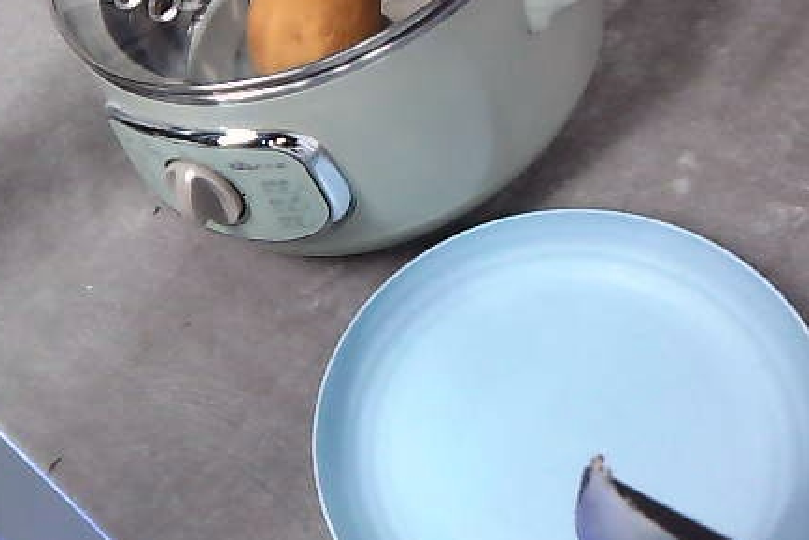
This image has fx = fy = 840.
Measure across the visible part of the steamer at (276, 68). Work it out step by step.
True size ~ 22.5 cm
Edges: (88, 68), (593, 68)
Size in pixels = 593 - 88 = 505 px
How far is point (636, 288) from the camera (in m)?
0.367
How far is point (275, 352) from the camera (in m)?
0.425
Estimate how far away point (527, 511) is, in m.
0.343
